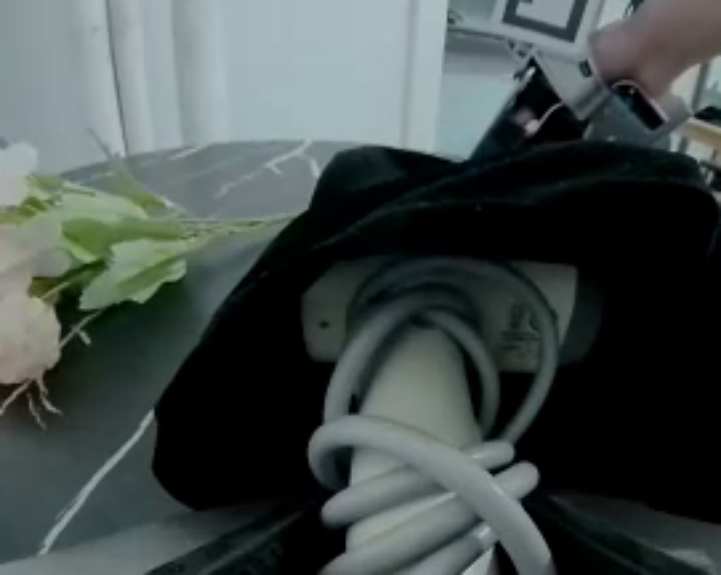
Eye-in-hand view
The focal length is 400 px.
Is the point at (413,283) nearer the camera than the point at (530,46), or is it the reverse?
point at (413,283)
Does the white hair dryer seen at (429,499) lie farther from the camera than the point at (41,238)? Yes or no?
No.
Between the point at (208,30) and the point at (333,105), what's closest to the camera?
point at (208,30)
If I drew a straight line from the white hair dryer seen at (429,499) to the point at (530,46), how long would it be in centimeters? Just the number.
27.7
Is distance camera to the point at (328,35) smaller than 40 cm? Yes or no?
No.
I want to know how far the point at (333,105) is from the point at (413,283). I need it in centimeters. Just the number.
97.0
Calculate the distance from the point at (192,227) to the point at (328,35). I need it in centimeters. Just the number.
82.8
